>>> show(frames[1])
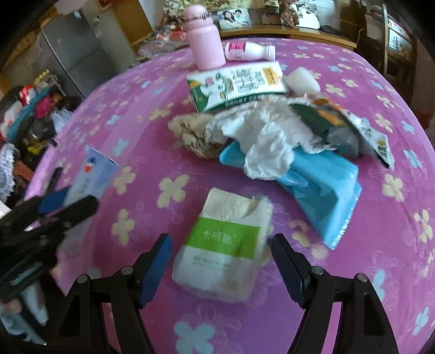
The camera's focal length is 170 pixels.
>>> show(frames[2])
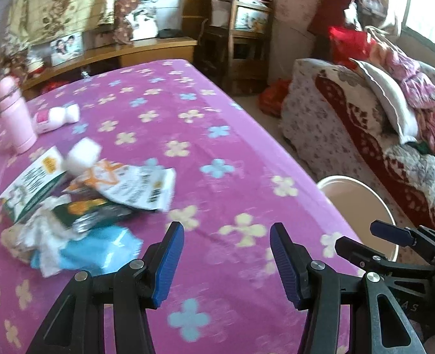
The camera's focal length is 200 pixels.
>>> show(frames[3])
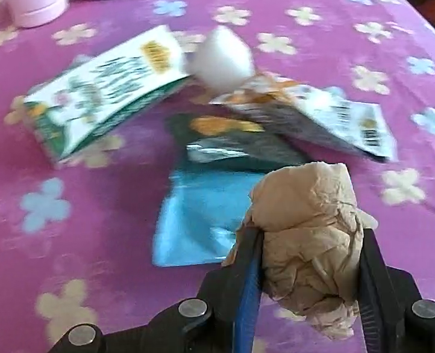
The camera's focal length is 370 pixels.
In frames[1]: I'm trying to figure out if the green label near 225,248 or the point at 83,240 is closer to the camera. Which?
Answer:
The green label near 225,248.
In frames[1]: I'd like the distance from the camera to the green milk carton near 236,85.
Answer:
15.7 cm.
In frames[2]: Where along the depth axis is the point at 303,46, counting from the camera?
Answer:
Depth: 124.8 cm.
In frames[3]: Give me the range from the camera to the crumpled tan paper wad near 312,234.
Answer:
Approximately 10.2 cm.
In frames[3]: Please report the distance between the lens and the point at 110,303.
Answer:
Looks like 19.8 cm.
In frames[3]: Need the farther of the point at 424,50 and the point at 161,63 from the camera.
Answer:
The farther one is the point at 424,50.
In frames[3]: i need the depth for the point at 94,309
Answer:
The point at 94,309 sits about 19.5 cm away.
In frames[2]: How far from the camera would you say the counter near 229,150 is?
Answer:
Roughly 30.9 cm.
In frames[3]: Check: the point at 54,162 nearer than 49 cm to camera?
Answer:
yep
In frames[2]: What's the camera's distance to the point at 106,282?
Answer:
About 6.8 cm from the camera.
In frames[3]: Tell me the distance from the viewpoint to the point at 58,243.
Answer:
The camera is 21.7 cm from the point at 58,243.
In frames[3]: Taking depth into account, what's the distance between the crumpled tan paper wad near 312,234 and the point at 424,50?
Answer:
Straight line: 37.8 cm.
